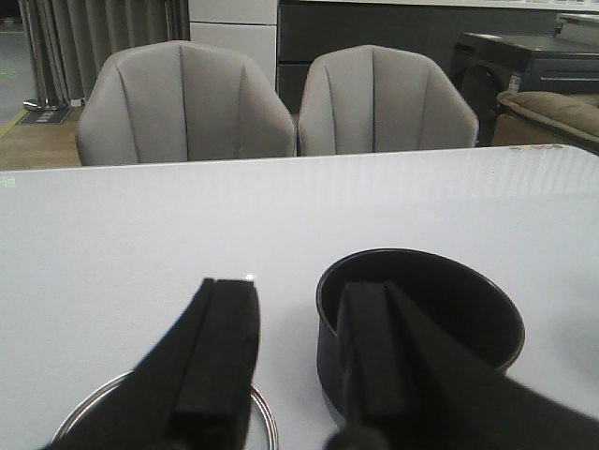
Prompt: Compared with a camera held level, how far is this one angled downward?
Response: 30 deg

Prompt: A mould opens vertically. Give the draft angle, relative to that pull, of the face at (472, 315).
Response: 8 deg

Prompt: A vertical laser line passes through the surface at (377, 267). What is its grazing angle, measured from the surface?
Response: 7 deg

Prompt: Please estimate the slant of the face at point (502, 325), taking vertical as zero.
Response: 12 deg

